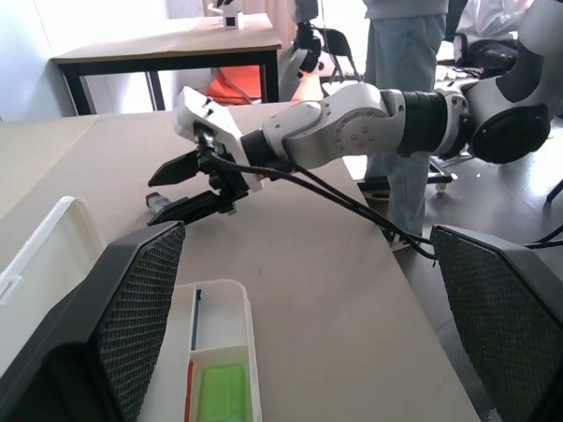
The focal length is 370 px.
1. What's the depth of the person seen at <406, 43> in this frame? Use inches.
43.0 in
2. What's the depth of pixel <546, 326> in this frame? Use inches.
2.4 in
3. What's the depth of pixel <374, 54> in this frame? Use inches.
49.0 in
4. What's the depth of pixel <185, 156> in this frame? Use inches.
15.1 in
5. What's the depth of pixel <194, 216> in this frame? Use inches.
13.9 in
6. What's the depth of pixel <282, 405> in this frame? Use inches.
8.2 in
